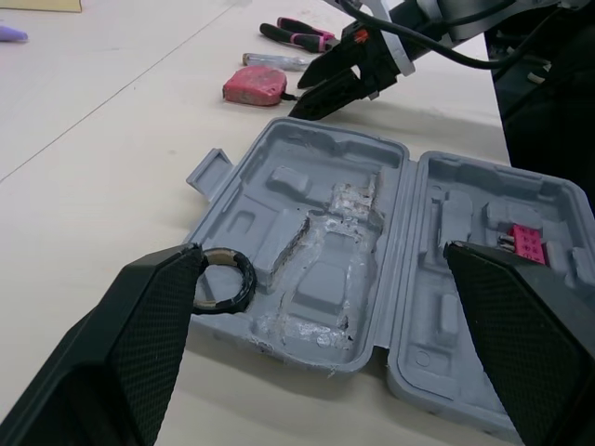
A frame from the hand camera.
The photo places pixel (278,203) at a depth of 0.252 metres.
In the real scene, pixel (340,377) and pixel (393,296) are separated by 0.056 metres, point to point.
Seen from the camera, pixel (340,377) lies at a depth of 0.166 metres.
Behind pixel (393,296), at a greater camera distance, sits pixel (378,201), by 0.054 metres.
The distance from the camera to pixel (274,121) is 0.302 metres.
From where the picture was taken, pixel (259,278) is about 0.207 metres away.
